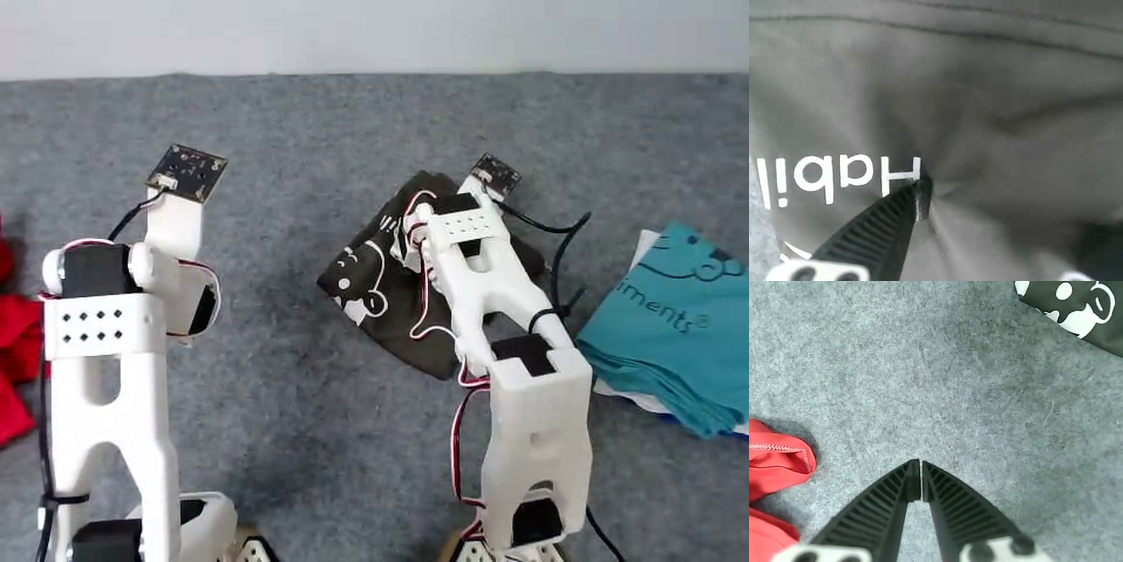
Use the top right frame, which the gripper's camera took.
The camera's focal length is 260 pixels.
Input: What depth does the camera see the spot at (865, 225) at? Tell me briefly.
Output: Around 9.5 cm.
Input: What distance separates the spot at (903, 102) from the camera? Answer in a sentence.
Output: The camera is 11.2 cm from the spot at (903, 102).
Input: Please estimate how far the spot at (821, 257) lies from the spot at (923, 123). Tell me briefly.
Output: Somewhere around 6.3 cm.
